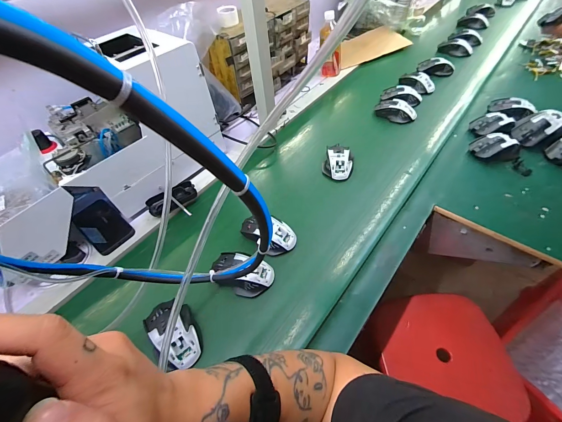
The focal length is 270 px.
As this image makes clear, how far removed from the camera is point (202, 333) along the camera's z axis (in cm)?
45.3

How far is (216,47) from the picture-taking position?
29.05 inches

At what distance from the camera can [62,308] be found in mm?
500

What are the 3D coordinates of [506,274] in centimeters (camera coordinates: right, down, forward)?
(99.8, 28.0, 120.4)

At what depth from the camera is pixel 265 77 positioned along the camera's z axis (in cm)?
67.7

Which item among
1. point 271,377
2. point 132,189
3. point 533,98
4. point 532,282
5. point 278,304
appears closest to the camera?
point 271,377

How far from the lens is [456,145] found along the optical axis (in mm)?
688

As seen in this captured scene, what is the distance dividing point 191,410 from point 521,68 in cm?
125.8

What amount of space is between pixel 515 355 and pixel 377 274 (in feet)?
2.529

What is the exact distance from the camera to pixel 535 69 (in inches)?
34.40

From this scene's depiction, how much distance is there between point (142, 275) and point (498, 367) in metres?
0.772

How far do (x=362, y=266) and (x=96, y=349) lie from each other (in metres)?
0.446

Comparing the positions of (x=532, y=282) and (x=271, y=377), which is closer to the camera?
(x=271, y=377)

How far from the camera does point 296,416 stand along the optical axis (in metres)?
0.261

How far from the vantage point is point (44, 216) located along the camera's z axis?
47.5 centimetres

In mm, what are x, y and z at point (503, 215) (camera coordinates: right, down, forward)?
(459, 9, 561)

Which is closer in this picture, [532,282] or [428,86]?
[428,86]

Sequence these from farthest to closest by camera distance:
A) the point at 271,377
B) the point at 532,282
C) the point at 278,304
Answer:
the point at 532,282, the point at 278,304, the point at 271,377

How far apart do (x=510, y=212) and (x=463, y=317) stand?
0.292 m

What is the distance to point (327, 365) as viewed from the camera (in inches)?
12.45

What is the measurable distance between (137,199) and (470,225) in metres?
0.703

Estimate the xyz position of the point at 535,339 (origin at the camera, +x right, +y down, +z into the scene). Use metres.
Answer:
(0.796, 0.402, 0.851)

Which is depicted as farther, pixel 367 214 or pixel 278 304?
pixel 367 214
